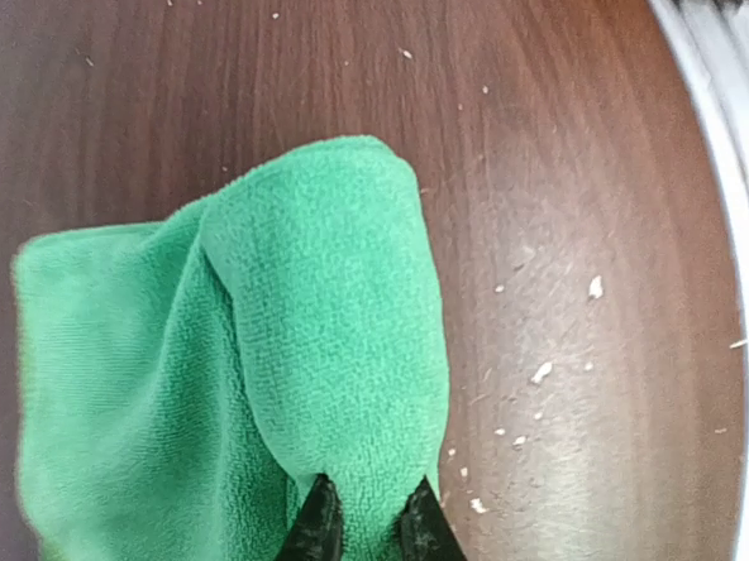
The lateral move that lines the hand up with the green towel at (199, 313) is 1.7 inches to the left.
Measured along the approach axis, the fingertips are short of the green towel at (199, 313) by 0.9 inches.
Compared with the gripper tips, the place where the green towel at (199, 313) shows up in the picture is higher.
